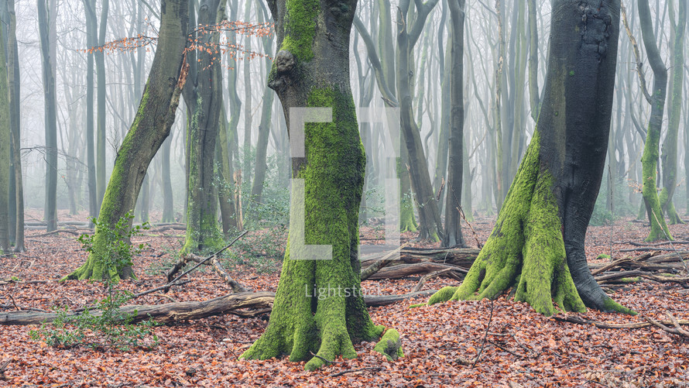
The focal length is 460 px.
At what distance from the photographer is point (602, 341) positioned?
4.52 metres

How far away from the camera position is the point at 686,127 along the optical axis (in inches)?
1103

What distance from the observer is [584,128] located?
5.77m

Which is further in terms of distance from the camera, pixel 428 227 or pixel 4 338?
pixel 428 227

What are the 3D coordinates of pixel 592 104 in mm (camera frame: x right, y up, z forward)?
(3093, 1110, 5750)

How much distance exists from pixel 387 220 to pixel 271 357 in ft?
44.1

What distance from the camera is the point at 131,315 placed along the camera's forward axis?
5.46 meters

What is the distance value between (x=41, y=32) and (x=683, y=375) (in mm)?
19838

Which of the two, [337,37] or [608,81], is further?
[608,81]

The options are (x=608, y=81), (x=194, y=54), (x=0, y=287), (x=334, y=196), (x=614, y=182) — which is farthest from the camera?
(x=614, y=182)

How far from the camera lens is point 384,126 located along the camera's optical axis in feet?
98.4

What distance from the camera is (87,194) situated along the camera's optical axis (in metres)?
40.2

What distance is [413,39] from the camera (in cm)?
1421

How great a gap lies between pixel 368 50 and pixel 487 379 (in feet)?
38.3

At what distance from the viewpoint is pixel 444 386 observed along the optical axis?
360 centimetres

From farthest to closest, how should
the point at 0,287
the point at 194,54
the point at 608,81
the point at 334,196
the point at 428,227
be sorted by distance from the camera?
the point at 428,227
the point at 194,54
the point at 0,287
the point at 608,81
the point at 334,196

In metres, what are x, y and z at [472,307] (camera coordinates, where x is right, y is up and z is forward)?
(1.56, -1.38, 5.62)

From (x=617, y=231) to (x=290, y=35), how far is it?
1661 cm

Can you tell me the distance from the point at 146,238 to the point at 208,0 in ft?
30.0

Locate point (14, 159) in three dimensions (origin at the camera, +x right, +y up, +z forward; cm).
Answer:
(-875, 92, 1222)

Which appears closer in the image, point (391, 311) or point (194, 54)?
point (391, 311)

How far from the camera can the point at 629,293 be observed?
22.1 feet

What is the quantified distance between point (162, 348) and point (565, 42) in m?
6.06
